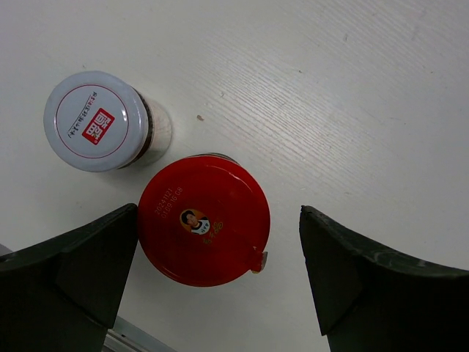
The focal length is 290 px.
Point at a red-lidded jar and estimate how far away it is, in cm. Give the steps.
Position in the image: (204, 214)
Opposite edges: (139, 227), (269, 213)
Span in pixels = sqrt((269 - 139)^2 + (227 - 213)^2) = 131 px
True span ≈ 6.3 cm
Depth = focal length * true span / span in pixels = 290 * 6.3 / 131 = 13.9 cm
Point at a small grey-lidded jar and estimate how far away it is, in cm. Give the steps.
Position in the image: (103, 127)
Opposite edges: (78, 168), (131, 86)
Span in pixels = sqrt((131 - 78)^2 + (168 - 86)^2) = 98 px
True span ≈ 5.9 cm
Depth = focal length * true span / span in pixels = 290 * 5.9 / 98 = 17.5 cm
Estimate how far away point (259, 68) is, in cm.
26.2
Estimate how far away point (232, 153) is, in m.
0.27
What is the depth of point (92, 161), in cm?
17.4
